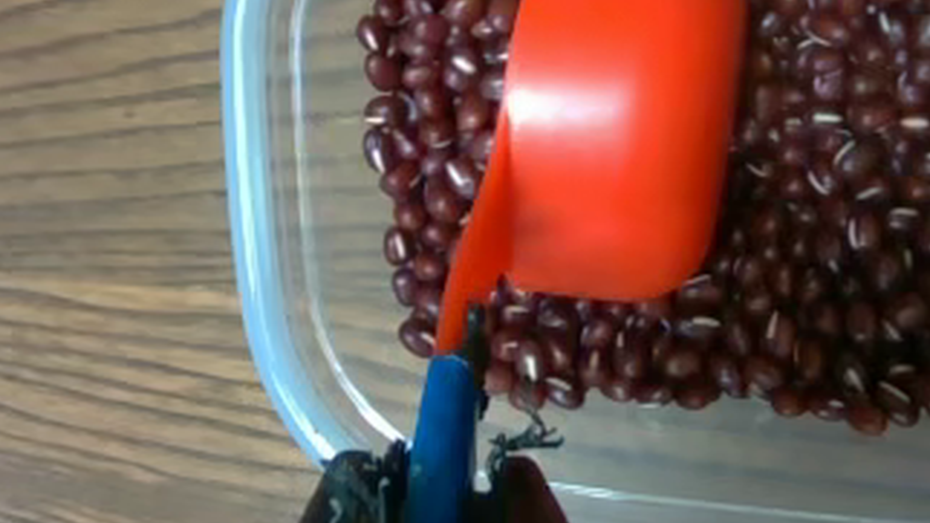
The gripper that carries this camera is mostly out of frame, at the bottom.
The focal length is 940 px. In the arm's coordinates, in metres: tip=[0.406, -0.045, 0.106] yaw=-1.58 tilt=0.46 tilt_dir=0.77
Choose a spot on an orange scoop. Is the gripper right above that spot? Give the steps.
Orange scoop: pixel (593, 218)
Going straight down, the gripper lands at: (612, 310)
Offset right in the image ≈ 0.002 m
Offset up in the image ≈ 0.021 m
Image right, in the arm's axes = (cos(yaw), sin(yaw)) = (cos(-1.58), sin(-1.58)) = (-0.009, -1.000)
Image up, in the arm's axes = (-sin(yaw), cos(yaw)) = (1.000, -0.009)
Move = offset right × image right + offset up × image up = 0.002 × (-0.009, -1.000) + 0.021 × (1.000, -0.009) = (0.021, -0.002) m
Goal = tip + move = (0.406, -0.045) + (0.021, -0.002) = (0.427, -0.047) m
Length of the move = √(0.021² + (-0.002)²) = 0.021 m
Lined up (within 0.02 m)? 0.021 ≥ 0.02, so no
